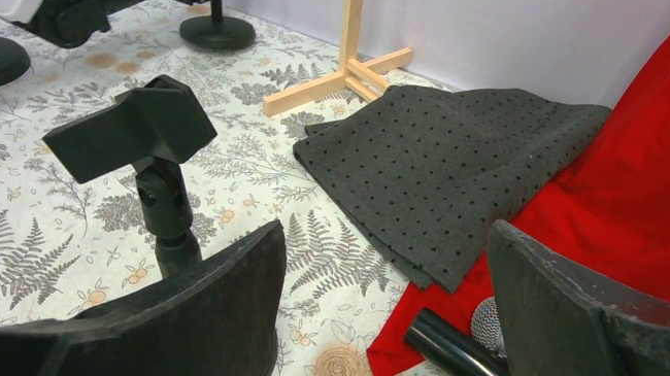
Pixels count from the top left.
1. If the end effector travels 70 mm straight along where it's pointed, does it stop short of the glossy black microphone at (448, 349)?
no
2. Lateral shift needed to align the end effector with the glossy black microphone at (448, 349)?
1.9 in to the right
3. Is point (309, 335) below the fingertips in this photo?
yes
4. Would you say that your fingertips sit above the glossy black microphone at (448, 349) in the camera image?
yes
